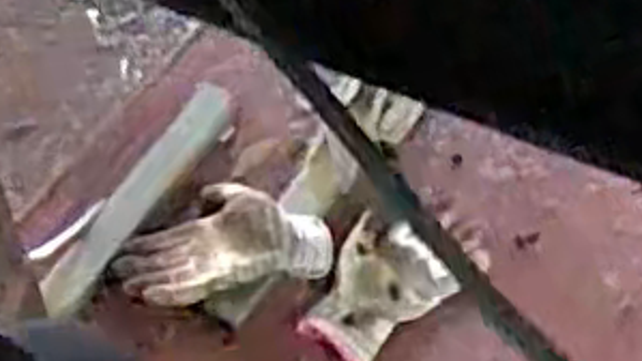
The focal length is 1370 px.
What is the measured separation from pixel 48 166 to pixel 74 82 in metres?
0.149

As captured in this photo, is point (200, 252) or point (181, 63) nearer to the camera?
point (200, 252)

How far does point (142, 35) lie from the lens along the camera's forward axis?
5.022 ft

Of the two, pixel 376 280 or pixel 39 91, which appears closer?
pixel 376 280

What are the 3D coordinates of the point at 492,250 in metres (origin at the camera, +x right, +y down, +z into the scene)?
(0.166, 0.068, 1.346)

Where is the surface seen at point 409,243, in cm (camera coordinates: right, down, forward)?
(8.5, 6.2, 133.9)

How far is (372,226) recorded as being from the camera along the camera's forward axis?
1360 millimetres

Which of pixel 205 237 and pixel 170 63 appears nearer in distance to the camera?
pixel 205 237

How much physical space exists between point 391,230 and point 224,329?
0.192 meters

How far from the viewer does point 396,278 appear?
51.68 inches

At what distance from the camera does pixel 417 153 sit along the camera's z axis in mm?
1368

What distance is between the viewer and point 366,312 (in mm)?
1299

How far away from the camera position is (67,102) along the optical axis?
1.537 m

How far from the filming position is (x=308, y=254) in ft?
4.285

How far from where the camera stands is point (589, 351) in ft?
4.255

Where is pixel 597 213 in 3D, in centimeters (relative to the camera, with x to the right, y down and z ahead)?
(26.8, 3.3, 135.4)

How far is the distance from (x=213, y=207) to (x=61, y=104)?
292 millimetres

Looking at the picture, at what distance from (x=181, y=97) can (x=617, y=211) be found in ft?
1.584

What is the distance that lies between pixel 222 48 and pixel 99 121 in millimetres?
162

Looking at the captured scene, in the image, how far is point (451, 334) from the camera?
1294mm

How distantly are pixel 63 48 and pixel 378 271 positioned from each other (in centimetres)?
47.4
